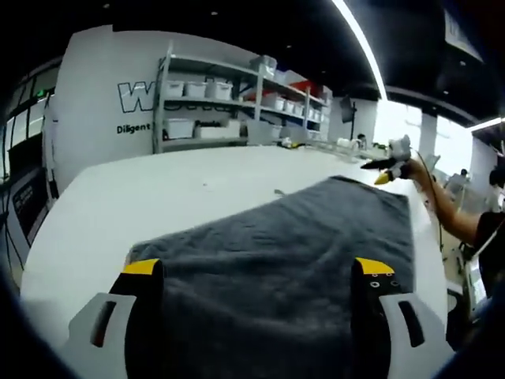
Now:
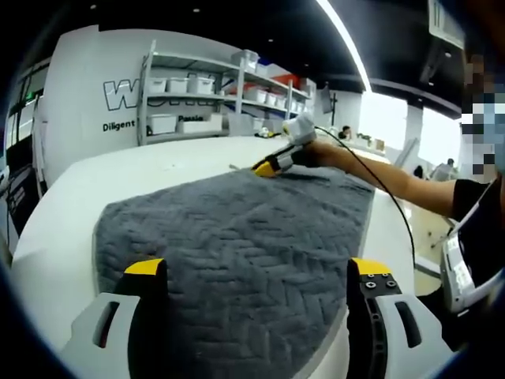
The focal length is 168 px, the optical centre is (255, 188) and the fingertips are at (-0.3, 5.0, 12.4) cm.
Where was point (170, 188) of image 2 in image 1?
[214, 223]
